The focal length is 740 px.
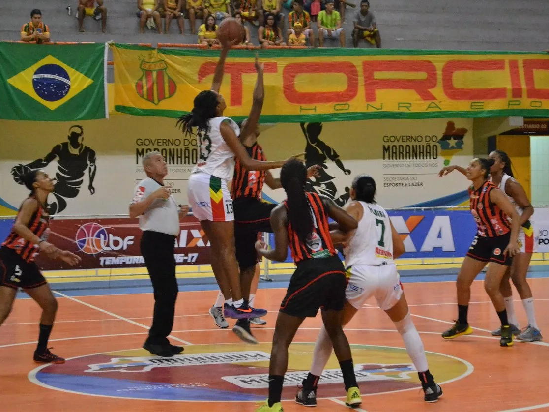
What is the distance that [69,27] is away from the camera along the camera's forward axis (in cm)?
1882

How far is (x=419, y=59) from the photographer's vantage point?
18.3 metres

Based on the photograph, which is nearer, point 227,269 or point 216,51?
point 227,269

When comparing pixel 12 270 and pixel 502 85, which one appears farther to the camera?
pixel 502 85

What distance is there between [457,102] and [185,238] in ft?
26.3

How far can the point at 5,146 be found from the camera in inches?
713

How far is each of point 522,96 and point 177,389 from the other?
14.9 meters

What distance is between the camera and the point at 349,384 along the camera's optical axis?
5.66 metres

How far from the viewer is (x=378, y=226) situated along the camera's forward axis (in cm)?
583

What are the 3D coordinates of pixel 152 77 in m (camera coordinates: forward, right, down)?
(16.54, -2.72, -2.84)

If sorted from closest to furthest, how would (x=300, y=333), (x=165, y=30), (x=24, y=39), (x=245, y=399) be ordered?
1. (x=245, y=399)
2. (x=300, y=333)
3. (x=24, y=39)
4. (x=165, y=30)

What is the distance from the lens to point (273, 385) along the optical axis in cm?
520

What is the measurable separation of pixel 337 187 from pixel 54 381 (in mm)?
14129

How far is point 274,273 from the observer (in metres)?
15.9

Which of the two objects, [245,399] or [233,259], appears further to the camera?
[233,259]

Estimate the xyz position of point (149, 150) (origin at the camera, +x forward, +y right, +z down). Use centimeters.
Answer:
(1921, -322, -143)

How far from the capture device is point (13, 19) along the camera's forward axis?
60.6 feet

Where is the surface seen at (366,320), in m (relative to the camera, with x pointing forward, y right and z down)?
(10.27, 1.28, 1.58)

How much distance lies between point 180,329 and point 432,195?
1285 centimetres

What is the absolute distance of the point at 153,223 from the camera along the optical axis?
7658 millimetres

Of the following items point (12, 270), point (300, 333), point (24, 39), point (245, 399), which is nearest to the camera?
point (245, 399)

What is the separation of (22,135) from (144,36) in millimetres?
3997

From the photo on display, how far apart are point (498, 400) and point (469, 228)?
10.4 metres
